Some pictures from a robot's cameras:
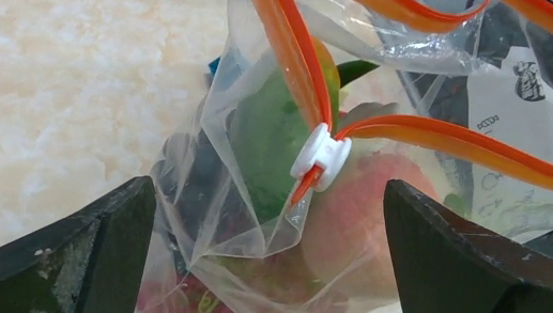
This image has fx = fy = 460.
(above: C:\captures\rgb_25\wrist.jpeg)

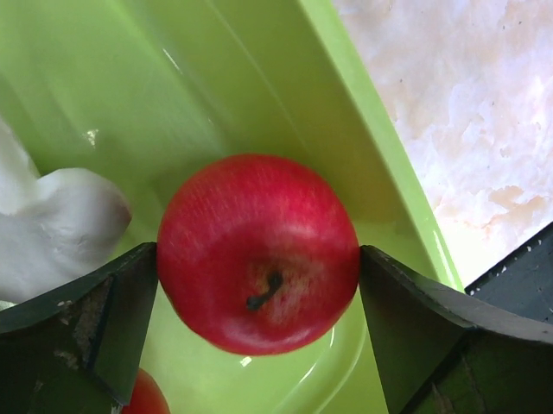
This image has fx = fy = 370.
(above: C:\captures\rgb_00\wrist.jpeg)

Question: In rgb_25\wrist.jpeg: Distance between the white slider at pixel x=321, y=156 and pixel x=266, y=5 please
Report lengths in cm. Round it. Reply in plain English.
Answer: Straight line: 5 centimetres.

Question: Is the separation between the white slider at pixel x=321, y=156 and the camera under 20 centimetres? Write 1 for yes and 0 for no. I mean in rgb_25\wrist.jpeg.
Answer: 1

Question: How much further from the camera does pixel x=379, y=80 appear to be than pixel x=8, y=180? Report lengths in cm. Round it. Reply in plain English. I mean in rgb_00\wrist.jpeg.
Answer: 9 centimetres behind.

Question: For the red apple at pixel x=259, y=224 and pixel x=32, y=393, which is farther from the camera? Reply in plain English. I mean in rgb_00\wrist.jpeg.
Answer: It's the red apple at pixel x=259, y=224.

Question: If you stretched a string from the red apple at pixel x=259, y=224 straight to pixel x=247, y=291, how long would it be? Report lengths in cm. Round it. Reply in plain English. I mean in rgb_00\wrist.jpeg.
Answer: Around 2 centimetres, point to point.

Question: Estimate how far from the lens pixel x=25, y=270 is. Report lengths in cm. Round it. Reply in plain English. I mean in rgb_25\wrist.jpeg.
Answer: Pixel x=25, y=270 sits about 8 centimetres away.

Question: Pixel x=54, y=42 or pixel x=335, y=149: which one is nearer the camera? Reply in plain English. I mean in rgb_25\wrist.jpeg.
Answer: Looks like pixel x=335, y=149.

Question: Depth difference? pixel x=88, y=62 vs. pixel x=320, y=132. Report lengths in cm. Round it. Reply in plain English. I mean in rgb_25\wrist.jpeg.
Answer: About 31 centimetres.

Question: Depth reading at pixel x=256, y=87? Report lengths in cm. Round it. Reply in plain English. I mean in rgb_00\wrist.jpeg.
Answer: Around 14 centimetres.

